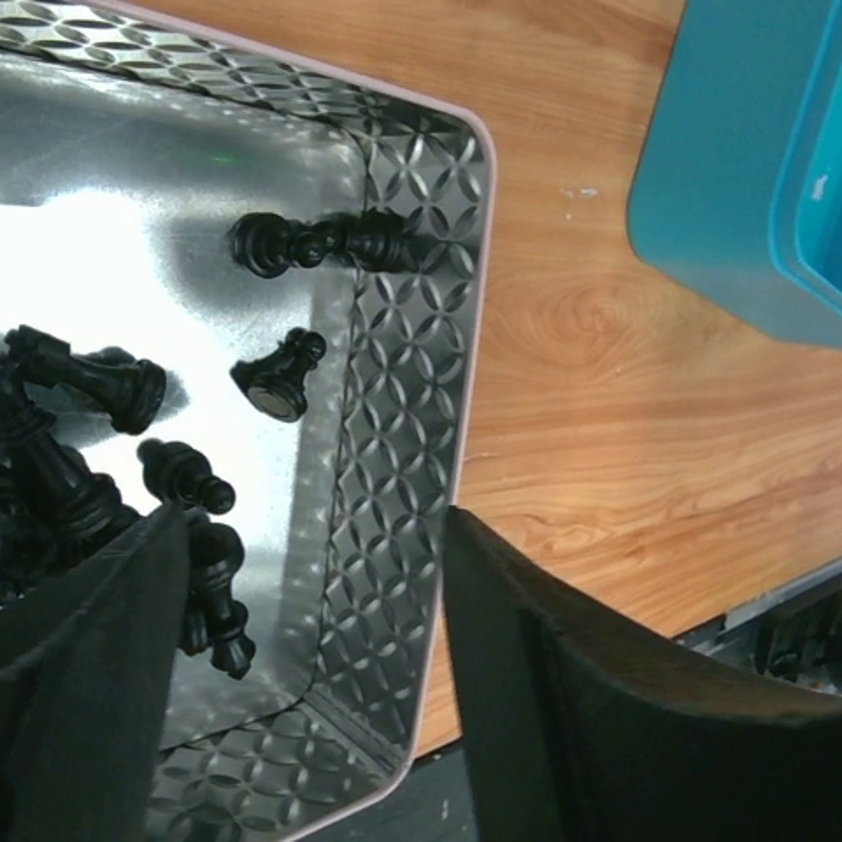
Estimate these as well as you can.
Prompt: Is the black pawn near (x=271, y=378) placed to the left of the hand?
Response: yep

Prompt: Picture the gripper moving 10 centimetres forward the way it points: would its fingertips end up past the black pawn?
Response: yep

